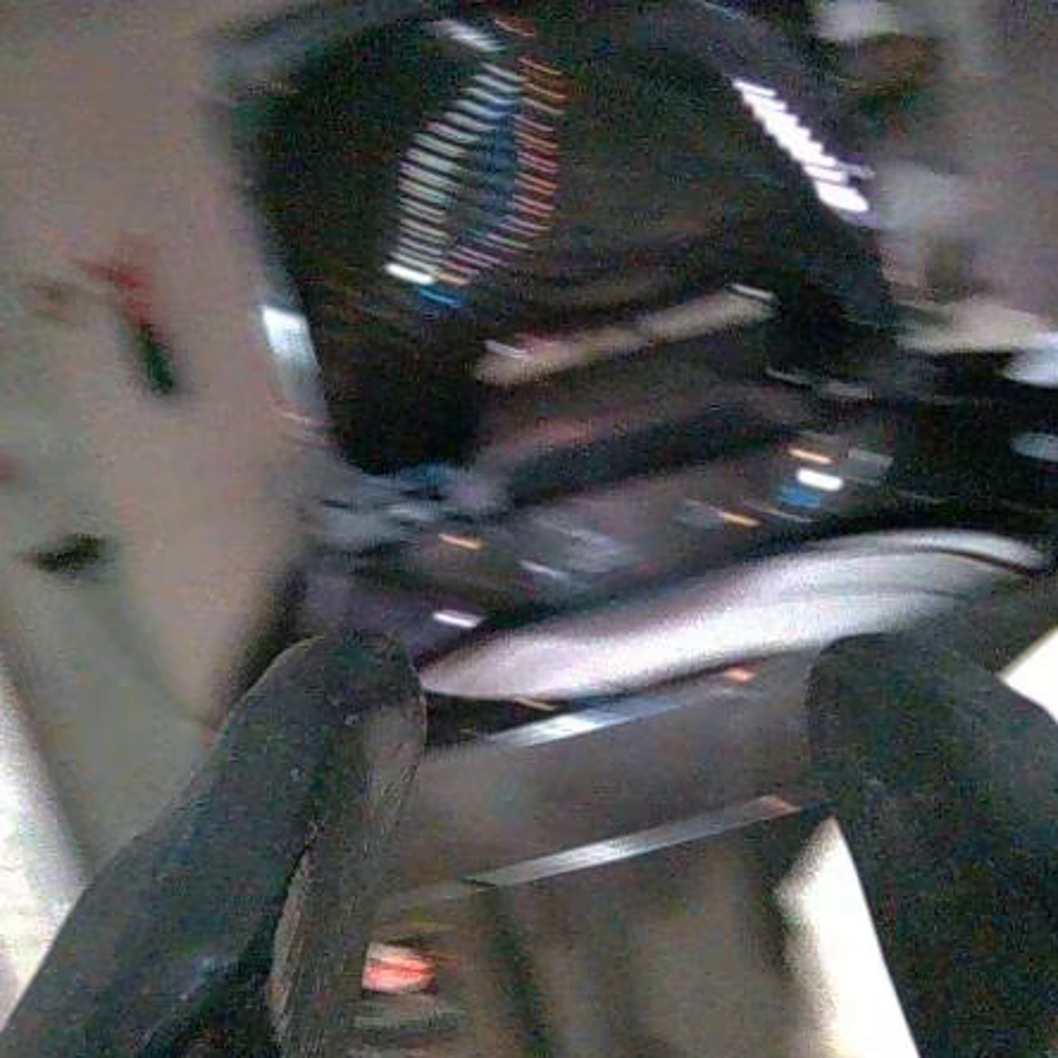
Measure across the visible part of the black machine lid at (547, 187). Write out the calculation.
Real size ≈ 39.5 cm
Edges: (274, 264), (829, 109)
Size in the image = sqrt((829 - 274)^2 + (264 - 109)^2) = 576 px
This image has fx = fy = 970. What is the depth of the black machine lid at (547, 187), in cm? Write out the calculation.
Depth = focal length * real size / size in the image = 970 * 39.5 / 576 = 66.5 cm
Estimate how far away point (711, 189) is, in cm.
65.8
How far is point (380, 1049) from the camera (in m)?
0.346
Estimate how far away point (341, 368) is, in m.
0.655
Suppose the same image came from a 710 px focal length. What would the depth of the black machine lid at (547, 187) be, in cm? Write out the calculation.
Depth = focal length * real size / size in the image = 710 * 39.5 / 576 = 48.7 cm
